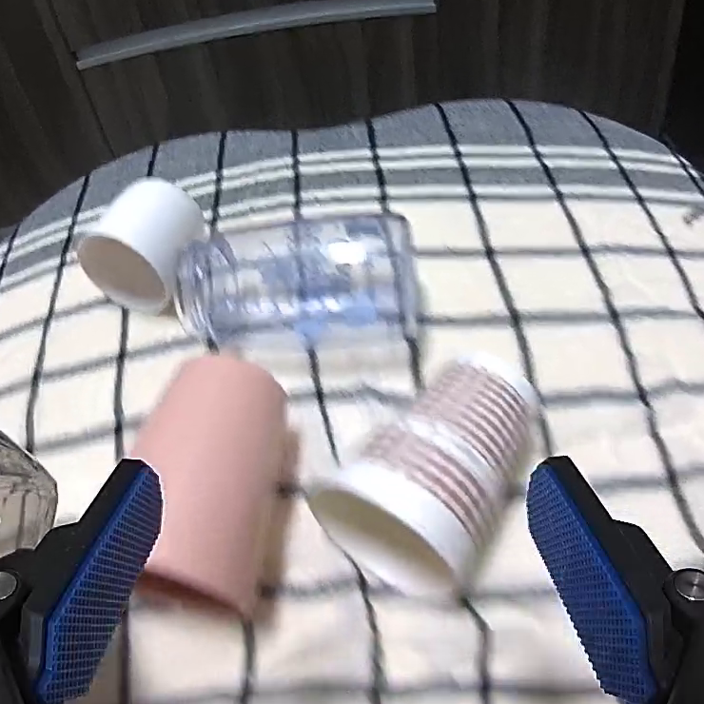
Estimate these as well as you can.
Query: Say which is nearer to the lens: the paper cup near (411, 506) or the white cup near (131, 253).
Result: the paper cup
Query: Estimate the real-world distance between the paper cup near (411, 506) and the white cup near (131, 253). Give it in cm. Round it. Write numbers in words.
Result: twenty-two centimetres
